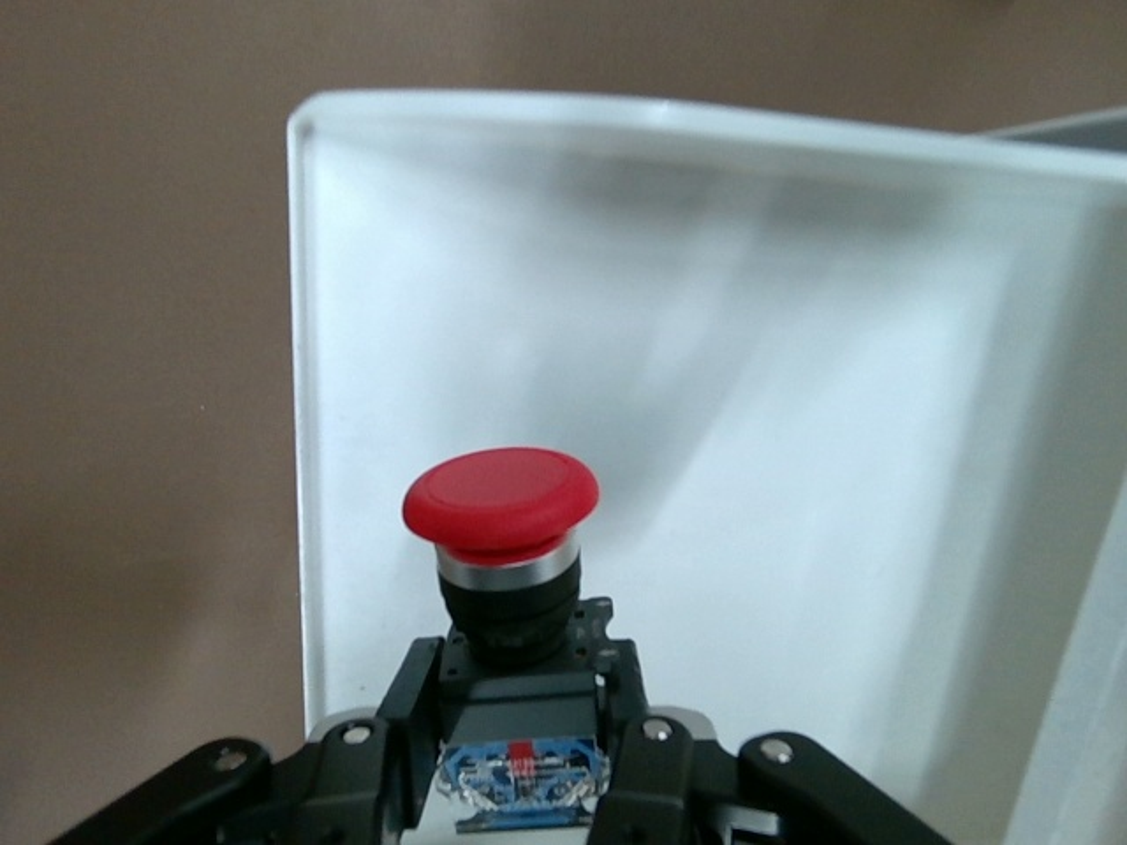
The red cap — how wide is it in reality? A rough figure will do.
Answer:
Looks like 4 centimeters.
